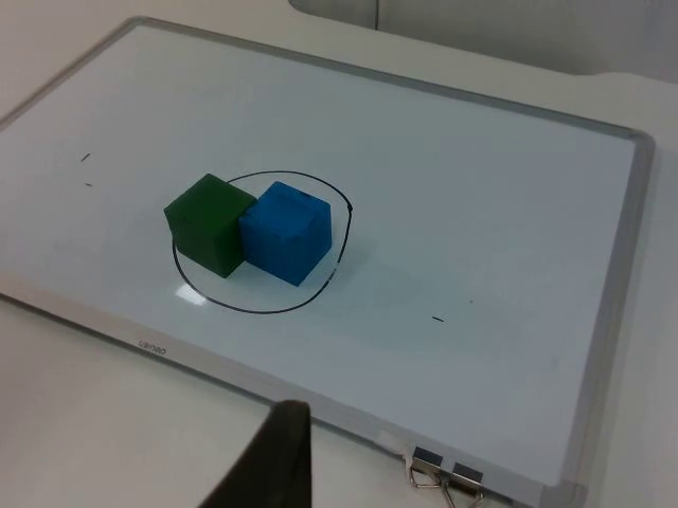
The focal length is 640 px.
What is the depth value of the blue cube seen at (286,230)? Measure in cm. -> The depth is 45.5 cm.
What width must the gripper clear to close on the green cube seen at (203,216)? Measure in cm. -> 5.6 cm or so.
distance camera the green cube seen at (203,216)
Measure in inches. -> 18.5 in.
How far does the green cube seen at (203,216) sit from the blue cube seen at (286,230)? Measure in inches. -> 2.5 in
